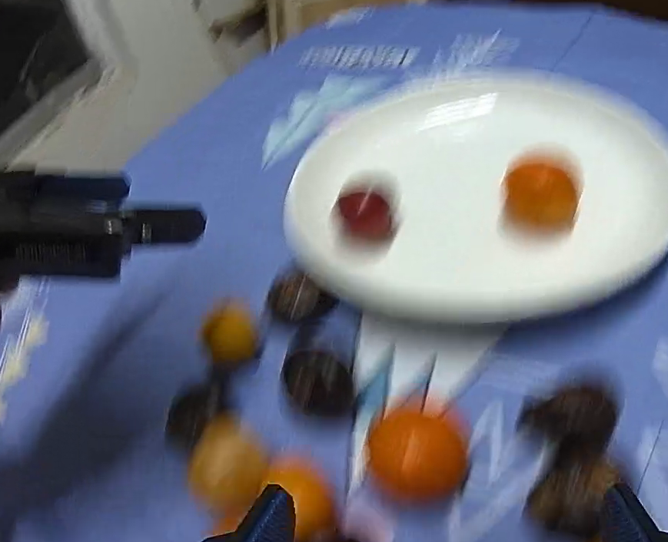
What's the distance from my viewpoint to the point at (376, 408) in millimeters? 224 mm
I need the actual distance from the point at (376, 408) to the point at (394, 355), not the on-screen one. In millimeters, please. 32 mm
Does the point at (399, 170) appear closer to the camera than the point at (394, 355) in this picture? no
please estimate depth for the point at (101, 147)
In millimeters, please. 1270 mm
